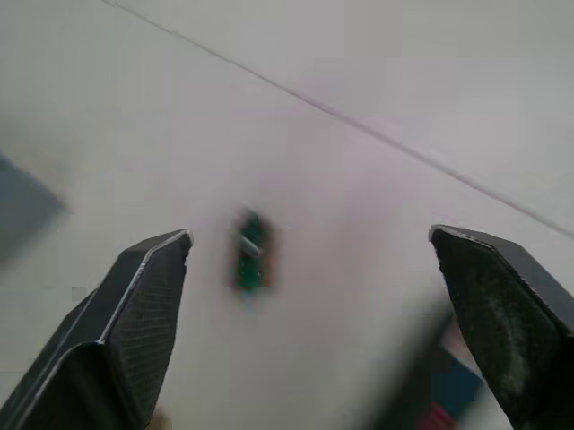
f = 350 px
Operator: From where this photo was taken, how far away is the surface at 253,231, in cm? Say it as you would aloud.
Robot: Twenty-two centimetres
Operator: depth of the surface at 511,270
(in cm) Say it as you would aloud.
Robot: Seven centimetres
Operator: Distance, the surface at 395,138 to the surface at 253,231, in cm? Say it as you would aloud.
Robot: Twelve centimetres
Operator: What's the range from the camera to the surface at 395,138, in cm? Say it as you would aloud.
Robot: Twenty-five centimetres
